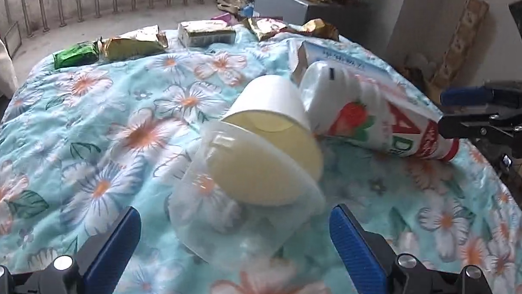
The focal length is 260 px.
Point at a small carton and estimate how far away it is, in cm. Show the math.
Position in the image: (207, 32)
Edges: (177, 35), (235, 31)
Span in the image = √((235 - 177)² + (35 - 31)²) = 58 px
Actual span ≈ 8.4 cm
Depth = focal length × actual span / span in the image = 260 × 8.4 / 58 = 37.7 cm
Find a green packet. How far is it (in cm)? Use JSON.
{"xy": [76, 54], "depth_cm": 30.0}
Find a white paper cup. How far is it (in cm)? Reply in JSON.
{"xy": [274, 119], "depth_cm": 15.0}
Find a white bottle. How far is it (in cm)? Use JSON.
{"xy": [372, 119], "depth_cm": 19.9}
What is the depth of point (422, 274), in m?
0.057
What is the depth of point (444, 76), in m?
1.300
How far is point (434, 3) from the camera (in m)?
1.212
